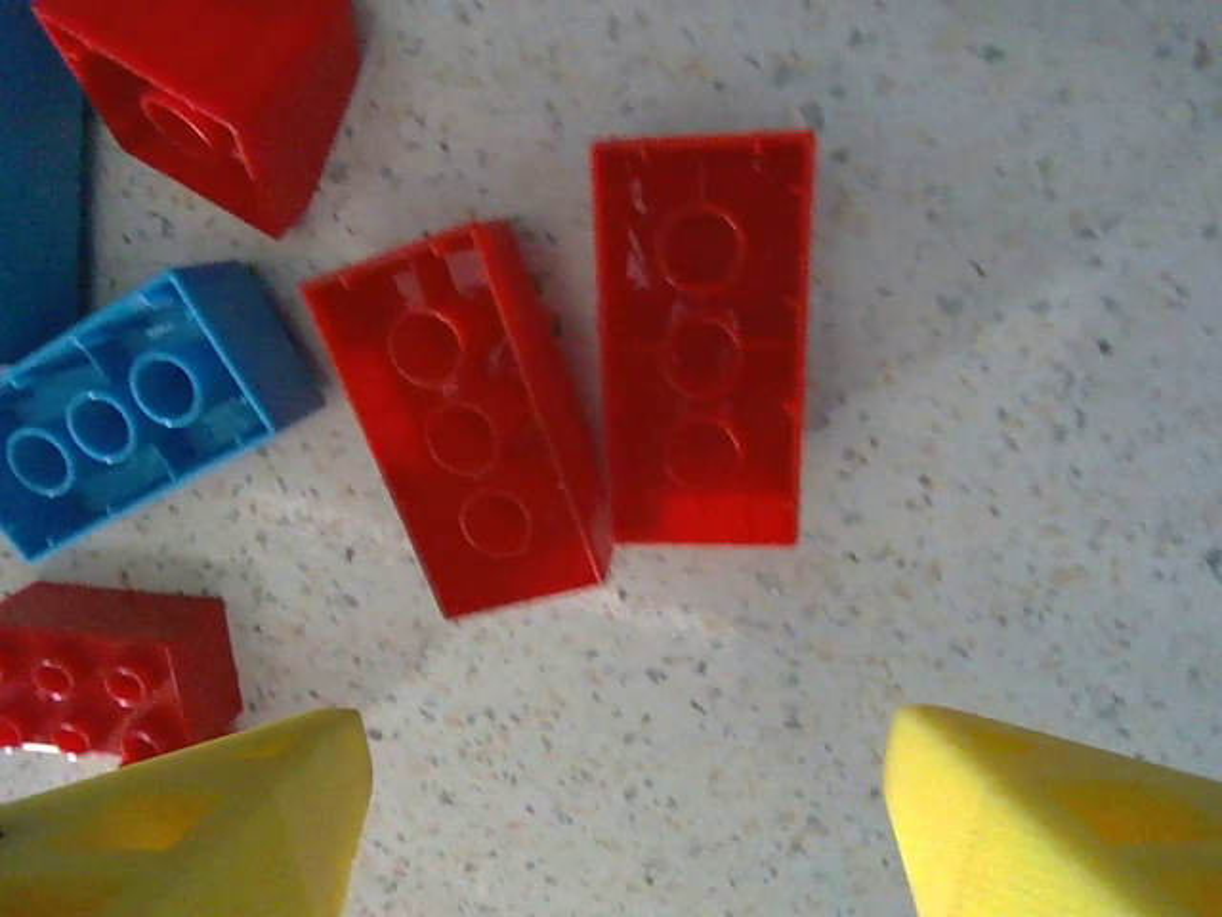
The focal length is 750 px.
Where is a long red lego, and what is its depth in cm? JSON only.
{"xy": [447, 358], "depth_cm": 12.7}
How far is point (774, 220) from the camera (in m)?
0.108
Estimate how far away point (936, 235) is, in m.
0.126
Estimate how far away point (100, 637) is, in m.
0.155
